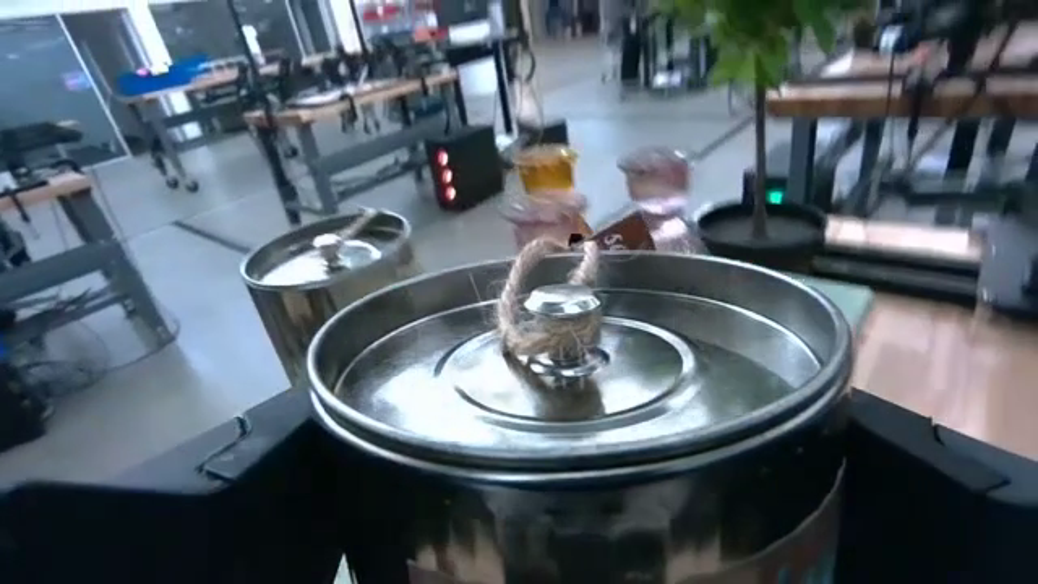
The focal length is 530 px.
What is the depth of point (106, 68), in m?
4.50
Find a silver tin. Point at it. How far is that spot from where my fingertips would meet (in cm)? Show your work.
Where the fingertips would meet: at (572, 388), depth ≈ 11.0 cm
Silver tin: at (315, 270), depth ≈ 24.5 cm
Forward = object depth − fingertip depth = 24.5 − 11.0 = 13.5 cm
Right of the fingertips ≈ -10.7 cm
Down from the fingertips ≈ -3.2 cm
Total distance = √(forward² + right² + down²) = √(13.5² + (-10.7)² + (-3.2)²) = 17.5 cm
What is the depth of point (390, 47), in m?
3.68
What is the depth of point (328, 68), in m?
3.67
